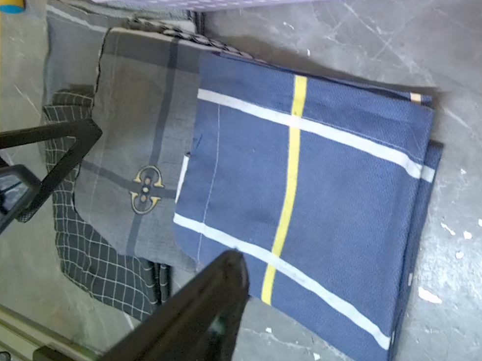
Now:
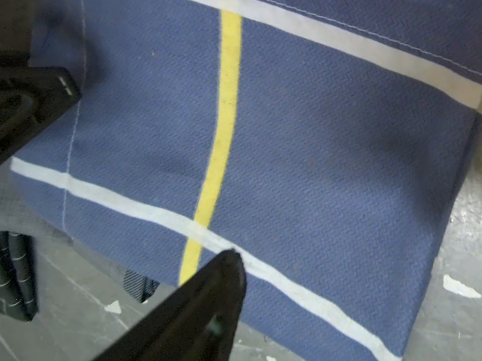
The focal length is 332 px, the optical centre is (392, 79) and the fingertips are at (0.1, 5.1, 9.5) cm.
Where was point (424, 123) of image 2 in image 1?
[395, 186]
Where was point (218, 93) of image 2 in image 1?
[287, 172]
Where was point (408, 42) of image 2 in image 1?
[385, 140]
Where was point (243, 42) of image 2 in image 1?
[301, 143]
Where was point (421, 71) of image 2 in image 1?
[392, 156]
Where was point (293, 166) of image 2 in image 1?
[328, 216]
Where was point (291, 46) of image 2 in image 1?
[325, 144]
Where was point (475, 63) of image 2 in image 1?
[416, 151]
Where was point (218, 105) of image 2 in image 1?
[287, 179]
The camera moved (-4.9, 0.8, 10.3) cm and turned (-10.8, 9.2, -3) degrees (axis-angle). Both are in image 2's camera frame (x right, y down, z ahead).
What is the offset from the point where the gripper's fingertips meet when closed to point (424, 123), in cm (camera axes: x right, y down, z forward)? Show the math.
Same point in image 1: (395, 186)
Lens distortion: small
Corrected for the turn = (395, 186) rotated by (10.8, -9.2, 3) degrees = (338, 120)
Shift in x = 338 − 424 = -86 px
Pixels from centre = 338 − 392 = -54 px
Depth = (focal length × move right − pixels from centre × move ahead) ÷ shift = (332 × (-4.9) − (-54) × 10.3) ÷ (-86) = (-1626.8 − (-556.2)) ÷ (-86) = -1070.6 ÷ (-86) = 12.4 cm
Right of the camera = (x − centre x) × depth ÷ focal length = (424 − 392) × 12.4 ÷ 332 = 1.2 cm
Down from the camera = (y − centre y) × depth ÷ focal length = (123 − 79) × 12.4 ÷ 332 = 1.6 cm
From the fingertips = (right, down, depth) − fingertips = (1.2, 1.6, 12.4) − (0.1, 5.1, 9.5) = (1.1, -3.5, 2.9) cm
Would the fingertips close on that exact spot? no
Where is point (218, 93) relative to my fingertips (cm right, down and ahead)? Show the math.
Same point in image 1: (287, 172)
Lens distortion: small, but non-square pixels can throw off triangulation
Depth ≈ 14.8 cm
Right of the camera = (x − centre x) × depth ÷ focal length = (218 − 392) × 14.8 ÷ 332 = -7.8 cm
Down from the camera = (y − centre y) × depth ÷ focal length = (93 − 79) × 14.8 ÷ 332 = 0.6 cm
From the fingertips = (right, down, depth) − fingertips = (-7.8, 0.6, 14.8) − (0.1, 5.1, 9.5) = (-7.9, -4.5, 5.3) cm
Would the fingertips close on that exact spot? no
